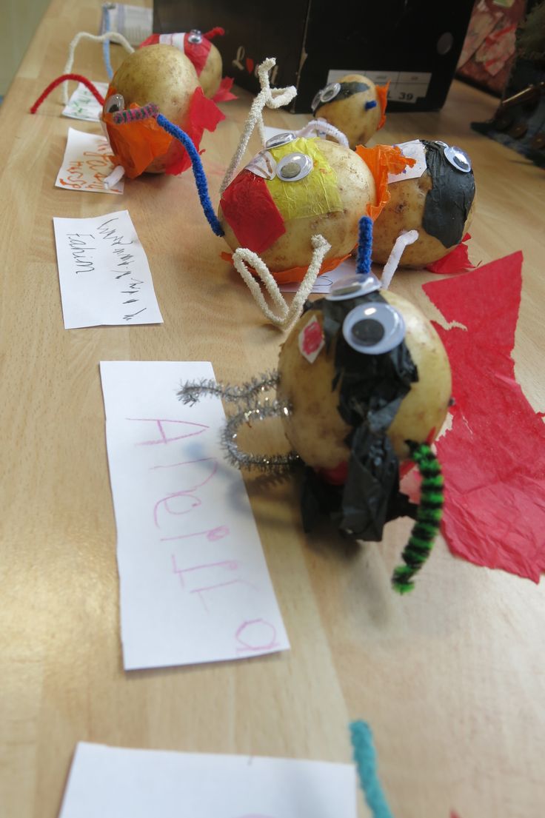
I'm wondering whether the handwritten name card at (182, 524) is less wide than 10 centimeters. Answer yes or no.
Yes.
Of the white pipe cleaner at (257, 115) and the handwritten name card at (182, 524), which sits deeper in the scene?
The white pipe cleaner.
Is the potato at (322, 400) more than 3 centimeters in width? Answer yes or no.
Yes.
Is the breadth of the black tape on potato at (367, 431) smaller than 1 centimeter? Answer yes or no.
No.
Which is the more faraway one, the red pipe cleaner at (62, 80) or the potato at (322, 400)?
The red pipe cleaner.
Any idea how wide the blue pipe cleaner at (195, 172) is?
Approximately 0.5 centimeters.
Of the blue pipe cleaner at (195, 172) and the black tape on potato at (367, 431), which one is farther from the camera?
The blue pipe cleaner.
